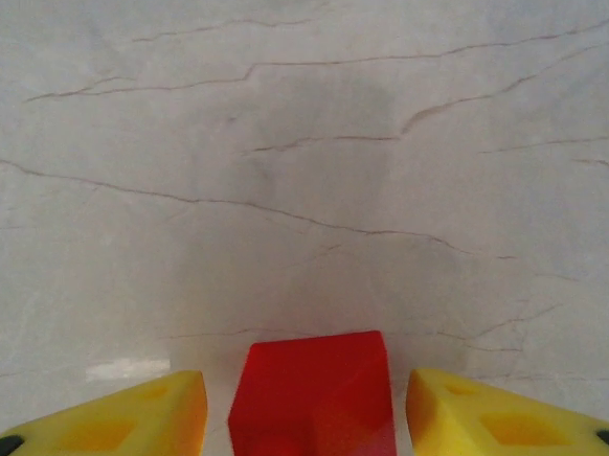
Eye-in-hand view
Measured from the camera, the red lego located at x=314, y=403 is 72 millimetres away.
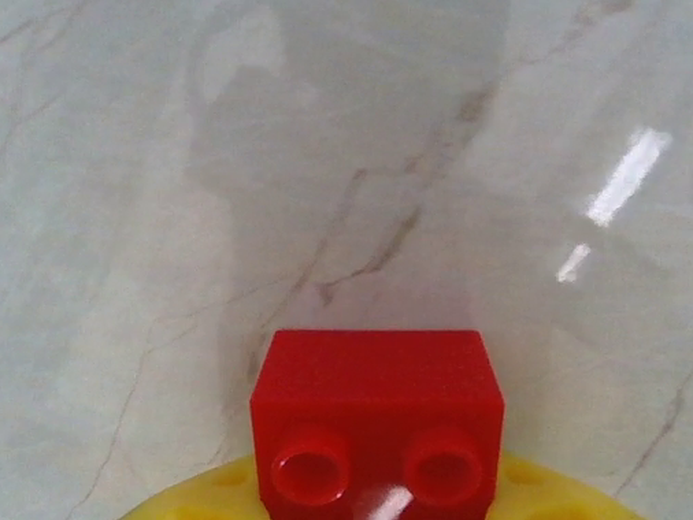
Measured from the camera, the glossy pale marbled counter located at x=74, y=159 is 77 millimetres away.
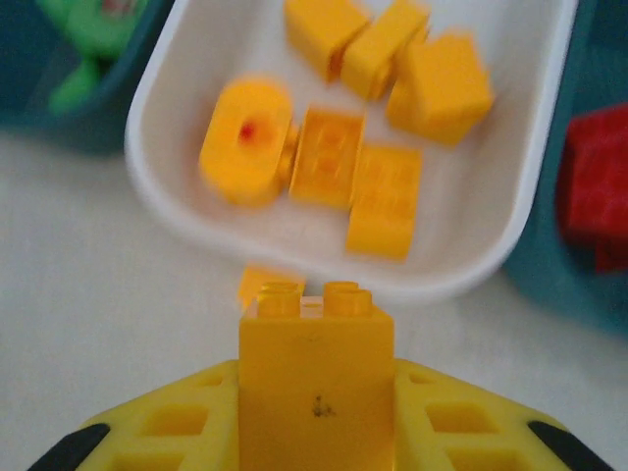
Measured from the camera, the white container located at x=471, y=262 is 145 millimetres away.
